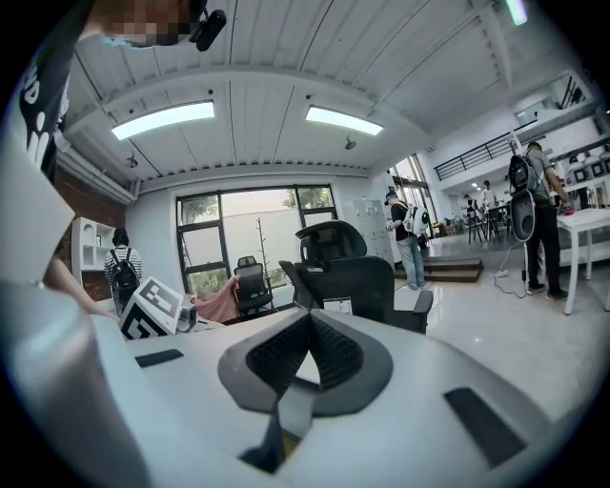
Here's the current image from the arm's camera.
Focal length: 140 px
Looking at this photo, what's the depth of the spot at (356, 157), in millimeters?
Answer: ~3022 mm
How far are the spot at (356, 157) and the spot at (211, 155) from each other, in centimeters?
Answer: ~305.6 cm
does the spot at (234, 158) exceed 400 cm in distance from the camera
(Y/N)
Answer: N
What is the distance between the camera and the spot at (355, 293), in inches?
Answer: ~20.0 in
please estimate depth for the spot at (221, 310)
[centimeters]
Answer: ~172.2 cm
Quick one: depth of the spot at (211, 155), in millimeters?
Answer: ~2025 mm
